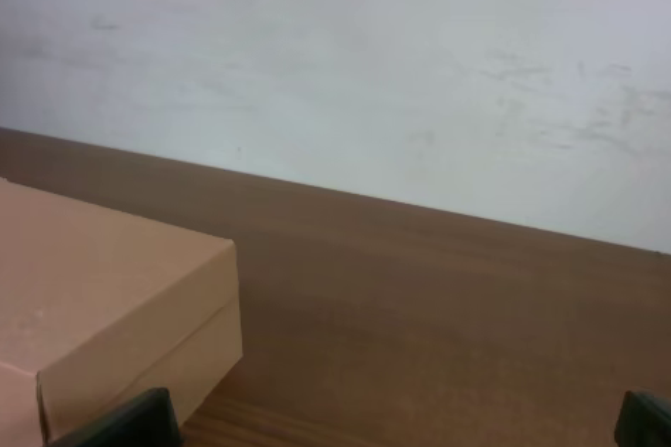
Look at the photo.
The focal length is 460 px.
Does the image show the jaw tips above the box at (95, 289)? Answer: no
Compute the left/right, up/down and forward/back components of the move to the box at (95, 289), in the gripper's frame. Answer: 156 mm to the left, 46 mm down and 128 mm forward
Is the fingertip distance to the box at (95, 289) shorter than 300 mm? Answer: yes
